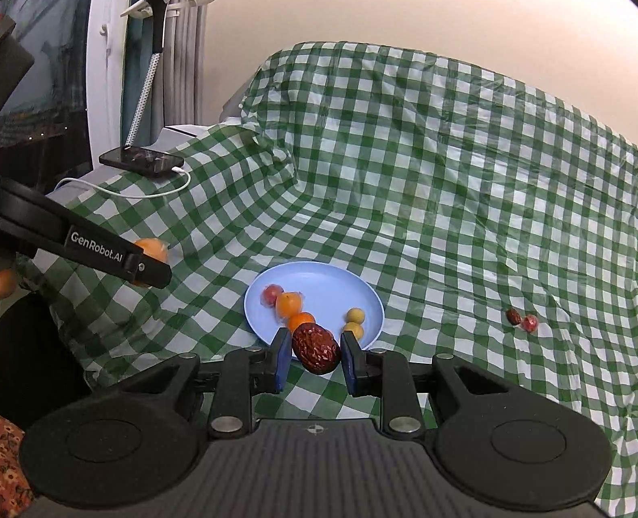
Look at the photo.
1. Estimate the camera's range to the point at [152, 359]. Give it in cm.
about 31cm
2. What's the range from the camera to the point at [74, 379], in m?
about 0.26m
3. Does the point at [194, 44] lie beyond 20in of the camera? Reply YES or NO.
YES
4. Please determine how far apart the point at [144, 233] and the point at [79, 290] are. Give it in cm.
about 14cm
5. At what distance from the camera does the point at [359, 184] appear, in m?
about 0.70m
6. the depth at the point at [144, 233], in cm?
about 38cm
